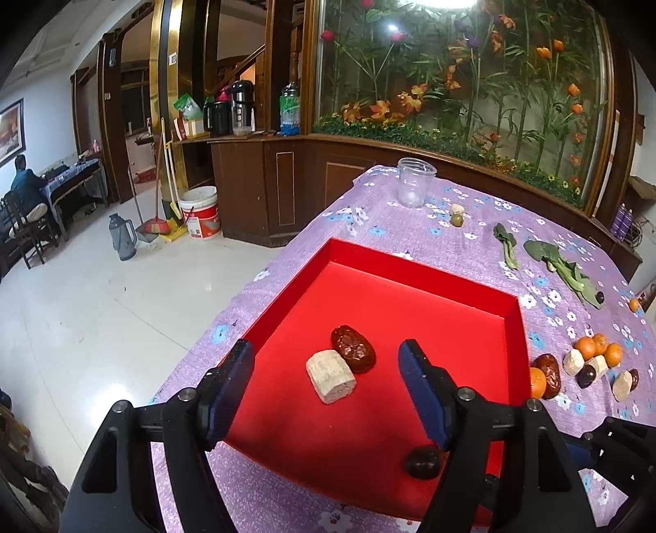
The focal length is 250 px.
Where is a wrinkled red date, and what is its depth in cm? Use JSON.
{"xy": [353, 349], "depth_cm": 18.8}
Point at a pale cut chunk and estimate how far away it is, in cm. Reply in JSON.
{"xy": [330, 376], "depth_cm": 16.4}
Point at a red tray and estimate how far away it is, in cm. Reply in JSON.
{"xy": [411, 288], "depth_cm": 27.8}
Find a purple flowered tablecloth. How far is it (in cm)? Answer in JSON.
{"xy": [451, 242], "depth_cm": 36.8}
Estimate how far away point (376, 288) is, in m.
0.275
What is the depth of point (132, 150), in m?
2.729
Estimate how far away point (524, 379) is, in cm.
15.4
